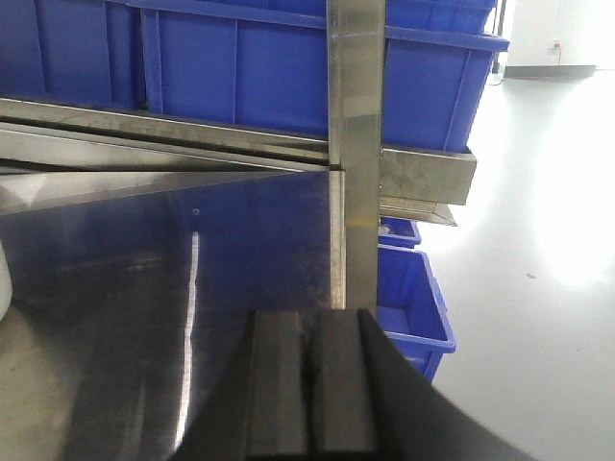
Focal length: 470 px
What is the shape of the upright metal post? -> Long, straight and narrow
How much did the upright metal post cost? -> The photo doesn't show what the post cost, so I can't tell.
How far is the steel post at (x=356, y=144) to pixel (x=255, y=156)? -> 6.0 inches
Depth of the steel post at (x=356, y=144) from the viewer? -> 21.2 inches
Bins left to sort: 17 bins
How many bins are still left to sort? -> There are 17 bins left to sort.
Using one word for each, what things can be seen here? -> post, bins, shelf, floor, gripper
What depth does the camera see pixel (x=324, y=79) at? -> 23.4 inches
